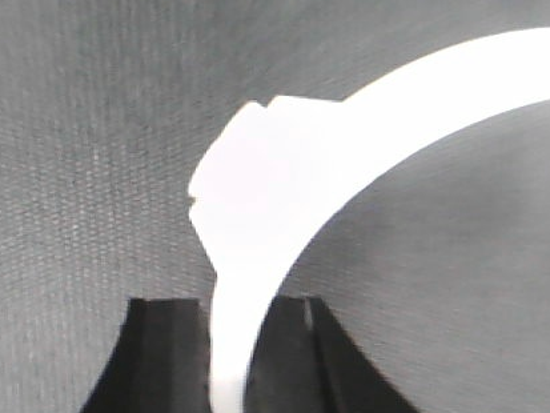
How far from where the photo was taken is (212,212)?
0.123 meters

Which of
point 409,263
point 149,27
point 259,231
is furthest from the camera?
point 409,263

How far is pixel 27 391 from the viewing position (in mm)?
176

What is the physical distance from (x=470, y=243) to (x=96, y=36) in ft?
0.352

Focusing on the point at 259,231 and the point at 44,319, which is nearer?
the point at 259,231

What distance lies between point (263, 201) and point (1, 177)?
0.081 meters

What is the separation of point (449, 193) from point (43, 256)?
0.343 ft

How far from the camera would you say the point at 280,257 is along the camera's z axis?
0.118m

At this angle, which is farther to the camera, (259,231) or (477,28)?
(477,28)

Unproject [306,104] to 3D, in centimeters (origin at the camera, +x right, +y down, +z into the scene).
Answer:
(0.7, -2.1, 13.9)

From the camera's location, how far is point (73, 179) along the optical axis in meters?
0.165

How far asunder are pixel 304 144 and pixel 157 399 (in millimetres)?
51

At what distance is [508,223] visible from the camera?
0.577 feet

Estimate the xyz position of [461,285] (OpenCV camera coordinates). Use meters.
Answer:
(0.048, 0.020, 0.180)

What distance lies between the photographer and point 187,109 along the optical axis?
16.2 centimetres

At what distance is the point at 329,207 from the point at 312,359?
0.094ft

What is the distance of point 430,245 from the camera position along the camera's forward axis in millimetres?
177

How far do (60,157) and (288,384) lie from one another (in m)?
0.096

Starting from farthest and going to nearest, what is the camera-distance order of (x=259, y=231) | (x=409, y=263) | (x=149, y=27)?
(x=409, y=263) > (x=149, y=27) > (x=259, y=231)

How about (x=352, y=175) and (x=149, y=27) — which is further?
(x=149, y=27)

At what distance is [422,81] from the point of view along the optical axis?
146 mm

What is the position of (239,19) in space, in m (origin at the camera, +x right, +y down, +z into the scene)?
(-0.009, -0.045, 0.158)

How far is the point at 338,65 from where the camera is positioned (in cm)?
16.1
